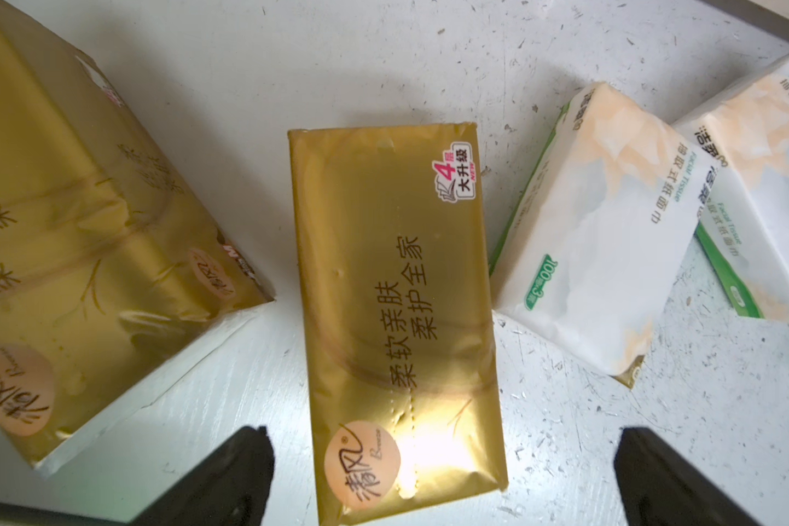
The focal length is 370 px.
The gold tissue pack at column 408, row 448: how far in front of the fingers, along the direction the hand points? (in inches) 1.4
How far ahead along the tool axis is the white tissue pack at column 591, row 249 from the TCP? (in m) 0.104
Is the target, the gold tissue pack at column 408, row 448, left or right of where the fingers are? left
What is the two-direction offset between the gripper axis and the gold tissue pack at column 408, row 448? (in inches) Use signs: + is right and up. (-0.6, -2.0)
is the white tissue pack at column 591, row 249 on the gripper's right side Yes.
